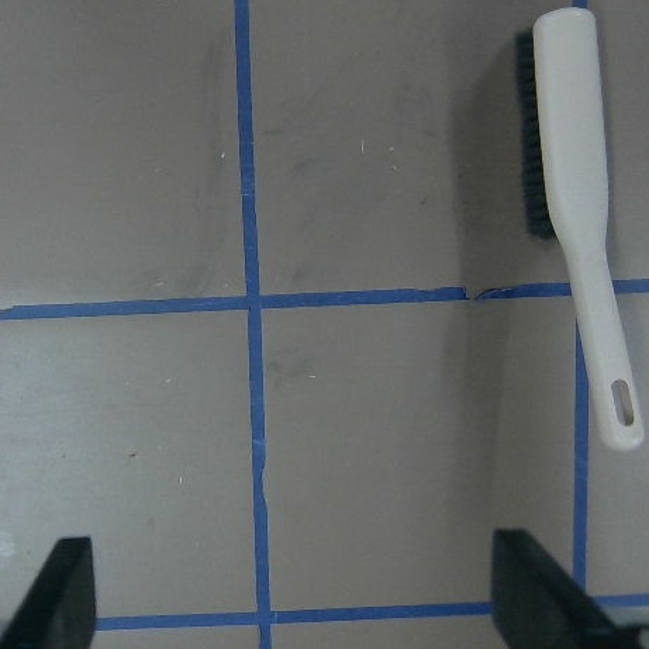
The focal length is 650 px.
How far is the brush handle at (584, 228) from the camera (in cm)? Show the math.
True span: about 27.3 cm
Edges: (559, 11), (610, 447)
Apparent span = sqrt((610 - 559)^2 + (447 - 11)^2) = 439 px
Depth = focal length * true span / apparent span = 650 * 27.3 / 439 = 40.4 cm
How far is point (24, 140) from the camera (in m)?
0.462
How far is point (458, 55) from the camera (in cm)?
45.7
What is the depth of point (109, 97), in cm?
46.0
